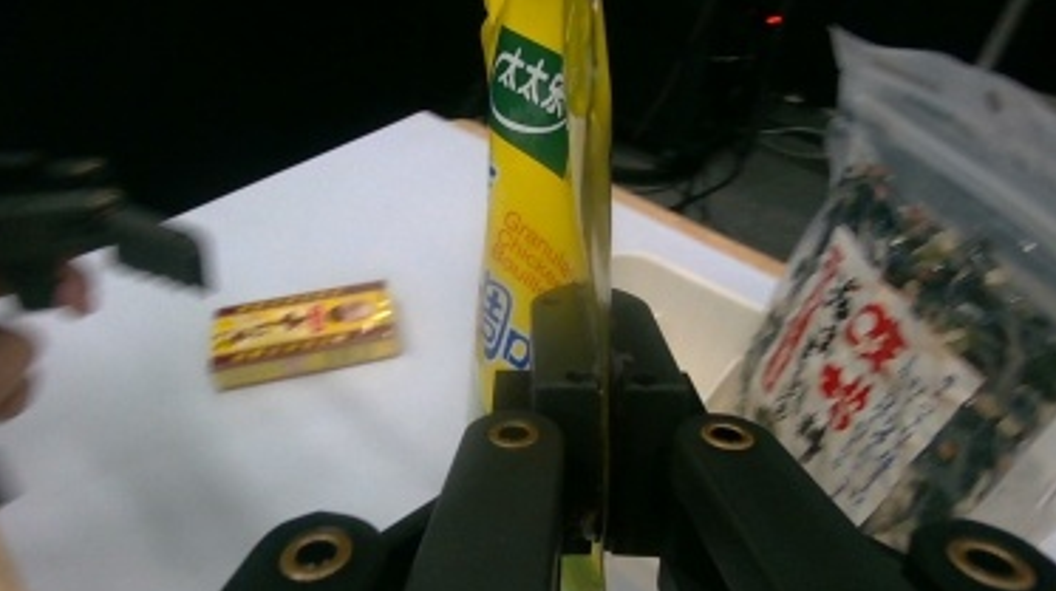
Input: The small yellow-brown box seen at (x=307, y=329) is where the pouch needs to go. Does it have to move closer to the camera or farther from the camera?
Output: farther
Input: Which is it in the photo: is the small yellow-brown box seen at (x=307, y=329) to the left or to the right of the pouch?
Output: left
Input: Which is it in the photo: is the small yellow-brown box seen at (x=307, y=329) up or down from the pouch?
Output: down
